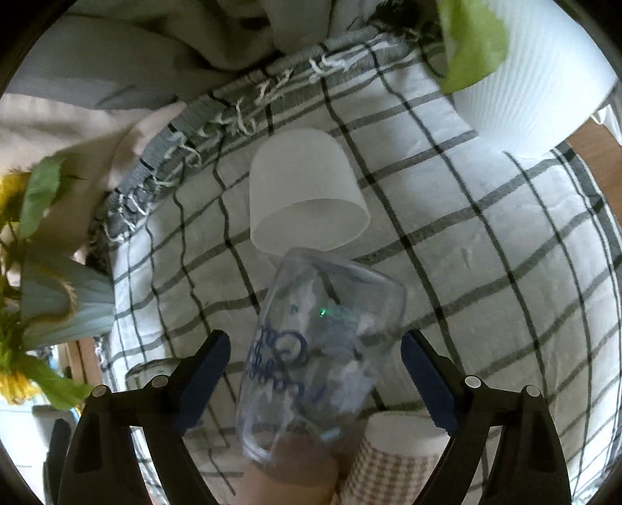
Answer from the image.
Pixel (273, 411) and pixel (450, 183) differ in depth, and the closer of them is pixel (273, 411).
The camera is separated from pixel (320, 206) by 4.5 inches.
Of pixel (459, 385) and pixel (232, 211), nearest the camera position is pixel (459, 385).
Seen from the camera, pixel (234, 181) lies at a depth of 7.9 inches.
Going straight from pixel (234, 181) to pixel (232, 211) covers 1.2 inches.
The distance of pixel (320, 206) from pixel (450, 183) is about 4.0 inches.
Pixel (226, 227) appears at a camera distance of 7.8 inches.
